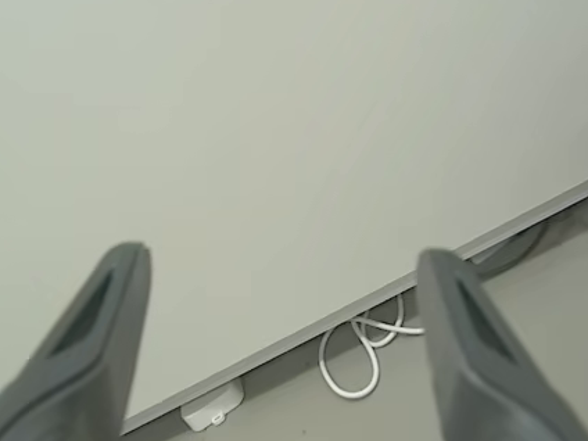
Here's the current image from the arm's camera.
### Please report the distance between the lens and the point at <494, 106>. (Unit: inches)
Approximately 29.1 in

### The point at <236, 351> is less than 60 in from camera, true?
Yes

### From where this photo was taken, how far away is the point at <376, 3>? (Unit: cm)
Approximately 68.3 cm

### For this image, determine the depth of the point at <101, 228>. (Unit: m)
Approximately 0.815 m

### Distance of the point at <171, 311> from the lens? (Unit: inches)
Approximately 34.6 in

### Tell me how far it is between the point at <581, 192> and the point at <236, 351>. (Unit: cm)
Approximately 48.3 cm

